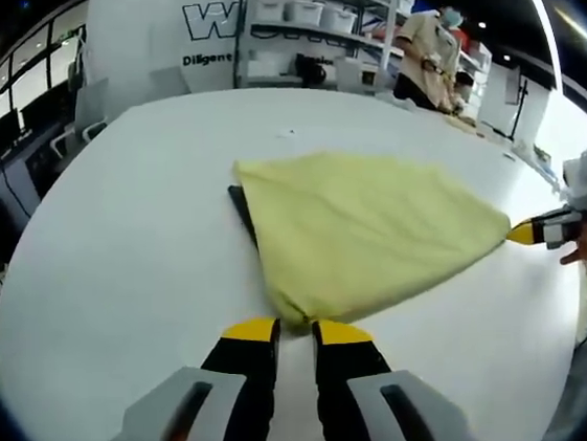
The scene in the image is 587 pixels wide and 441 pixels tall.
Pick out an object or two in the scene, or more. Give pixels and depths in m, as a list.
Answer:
- dressed mannequin [431, 54]: 0.878 m
- round white table [116, 256]: 0.148 m

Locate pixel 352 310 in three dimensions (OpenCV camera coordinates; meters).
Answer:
(0.037, 0.057, 0.130)

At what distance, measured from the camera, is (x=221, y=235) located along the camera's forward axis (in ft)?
0.594

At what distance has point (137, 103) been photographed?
5.376ft

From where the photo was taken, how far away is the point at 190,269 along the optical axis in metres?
0.151

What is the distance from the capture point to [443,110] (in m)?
1.183

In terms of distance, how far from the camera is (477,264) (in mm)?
173

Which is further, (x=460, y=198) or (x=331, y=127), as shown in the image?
(x=331, y=127)

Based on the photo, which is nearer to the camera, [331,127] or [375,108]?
[331,127]

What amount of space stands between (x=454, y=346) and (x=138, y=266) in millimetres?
253

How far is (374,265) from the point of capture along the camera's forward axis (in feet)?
0.514

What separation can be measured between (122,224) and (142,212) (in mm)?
26

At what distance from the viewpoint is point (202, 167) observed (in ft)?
0.871

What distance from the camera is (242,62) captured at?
146.1cm

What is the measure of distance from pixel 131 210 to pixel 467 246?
1.209 ft

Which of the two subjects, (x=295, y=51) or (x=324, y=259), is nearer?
(x=324, y=259)

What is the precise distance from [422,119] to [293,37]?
84.48 inches

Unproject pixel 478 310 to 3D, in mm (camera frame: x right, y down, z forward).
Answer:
(163, 79, 132)
